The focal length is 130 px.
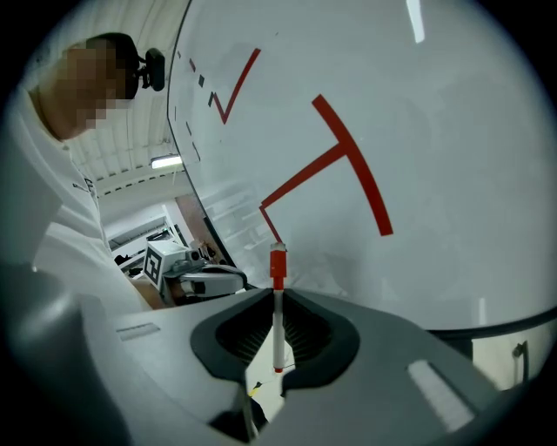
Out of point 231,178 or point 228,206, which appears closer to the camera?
point 231,178

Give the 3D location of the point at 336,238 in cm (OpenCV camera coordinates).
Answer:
(5.9, 1.6, 12.6)

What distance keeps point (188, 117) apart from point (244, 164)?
0.281 m

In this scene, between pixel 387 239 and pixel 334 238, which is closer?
pixel 387 239

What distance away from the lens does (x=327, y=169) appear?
0.102m

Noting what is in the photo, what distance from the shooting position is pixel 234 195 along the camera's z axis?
0.239m

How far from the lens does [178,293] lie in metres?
0.174

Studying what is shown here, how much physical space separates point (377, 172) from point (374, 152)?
0.013 m

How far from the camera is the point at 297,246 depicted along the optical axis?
0.576 ft

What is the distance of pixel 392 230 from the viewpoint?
8.4 cm

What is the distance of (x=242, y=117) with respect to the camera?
5.40 inches

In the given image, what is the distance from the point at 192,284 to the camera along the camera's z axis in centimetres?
17.0

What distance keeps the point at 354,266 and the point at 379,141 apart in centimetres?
11.5

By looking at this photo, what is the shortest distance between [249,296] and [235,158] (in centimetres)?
18.7

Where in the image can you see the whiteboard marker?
[277, 322]

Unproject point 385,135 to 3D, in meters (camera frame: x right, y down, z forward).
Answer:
(0.069, -0.056, 0.061)

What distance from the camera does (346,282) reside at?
139mm

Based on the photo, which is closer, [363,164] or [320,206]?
[363,164]
